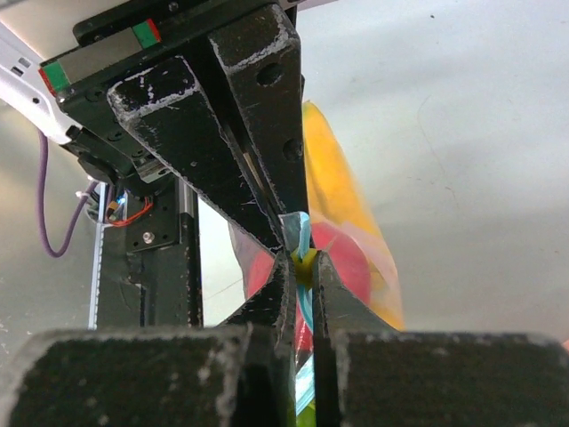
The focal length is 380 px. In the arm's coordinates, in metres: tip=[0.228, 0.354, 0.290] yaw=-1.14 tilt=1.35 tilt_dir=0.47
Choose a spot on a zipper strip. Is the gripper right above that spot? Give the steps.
Zipper strip: at (302, 233)
Where the gripper would land: (353, 349)
Error right in the image ≈ 0.000 m
Error up in the image ≈ 0.007 m
Image right, in the arm's axes = (cos(yaw), sin(yaw)) = (cos(-1.14), sin(-1.14)) = (0.418, -0.909)
Image up, in the arm's axes = (-sin(yaw), cos(yaw)) = (0.909, 0.418)
Move = error right × image right + error up × image up = 0.000 × (0.418, -0.909) + 0.007 × (0.909, 0.418) = (0.006, 0.003) m
Target = tip + move = (0.228, 0.354) + (0.006, 0.003) = (0.234, 0.357) m
Length of the move = √(0.006² + 0.003²) = 0.007 m
Lined up (within 0.02 m)? 0.007 < 0.02, so yes
